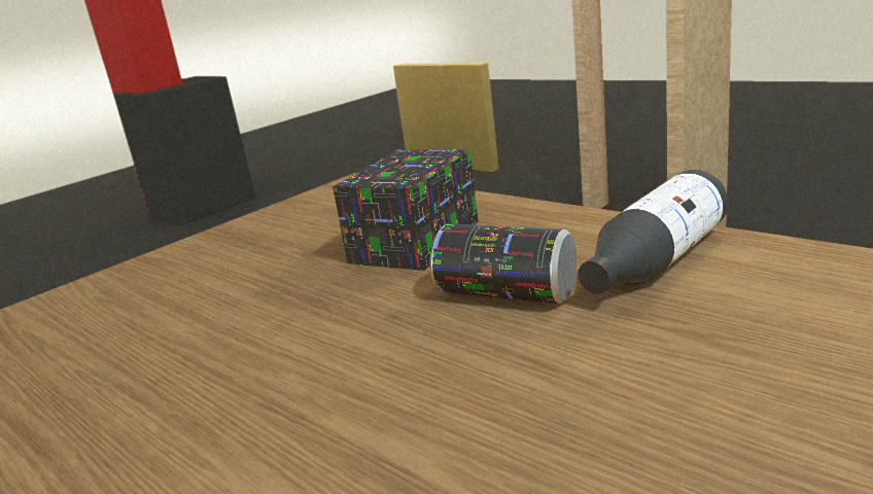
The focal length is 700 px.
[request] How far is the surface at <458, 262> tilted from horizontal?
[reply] 71 degrees
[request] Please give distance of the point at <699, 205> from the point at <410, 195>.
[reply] 11.0 inches
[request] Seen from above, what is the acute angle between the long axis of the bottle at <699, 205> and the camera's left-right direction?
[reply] 48 degrees
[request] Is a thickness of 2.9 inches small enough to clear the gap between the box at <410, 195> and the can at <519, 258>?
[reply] No
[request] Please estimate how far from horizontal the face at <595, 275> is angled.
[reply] 90 degrees
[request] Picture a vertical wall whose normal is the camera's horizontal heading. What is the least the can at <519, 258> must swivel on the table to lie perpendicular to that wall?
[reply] 61 degrees
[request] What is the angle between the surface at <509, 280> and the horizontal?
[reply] 87 degrees
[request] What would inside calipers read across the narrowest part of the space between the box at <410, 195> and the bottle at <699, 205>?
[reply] 7.0 inches
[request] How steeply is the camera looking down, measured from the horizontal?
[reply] 22 degrees
